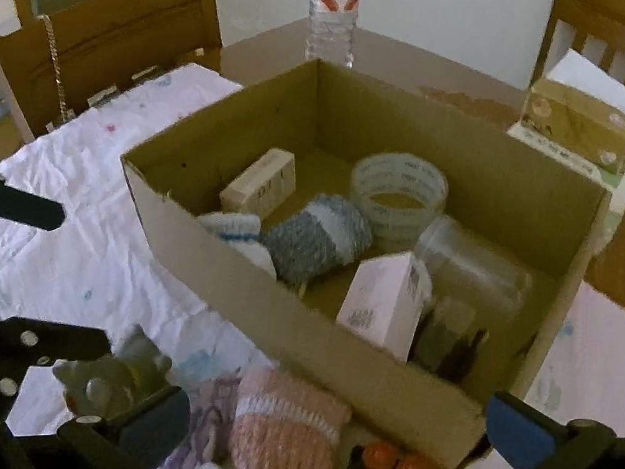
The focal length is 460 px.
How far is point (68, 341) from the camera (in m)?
0.176
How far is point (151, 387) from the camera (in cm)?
27.9
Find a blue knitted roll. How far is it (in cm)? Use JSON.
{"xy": [315, 239], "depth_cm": 34.1}
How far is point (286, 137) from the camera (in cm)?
42.6
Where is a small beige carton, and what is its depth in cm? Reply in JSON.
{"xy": [260, 183], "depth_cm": 37.3}
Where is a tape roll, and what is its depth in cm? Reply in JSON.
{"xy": [399, 193], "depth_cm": 43.0}
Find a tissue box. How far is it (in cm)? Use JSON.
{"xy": [579, 121], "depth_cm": 44.2}
